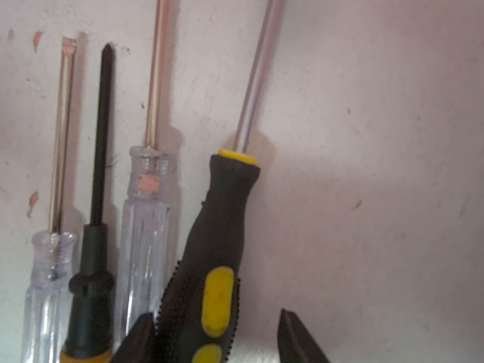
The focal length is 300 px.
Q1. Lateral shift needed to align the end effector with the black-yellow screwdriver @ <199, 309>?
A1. left 0.3cm

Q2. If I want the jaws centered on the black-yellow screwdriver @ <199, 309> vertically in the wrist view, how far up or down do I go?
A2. up 0.8cm

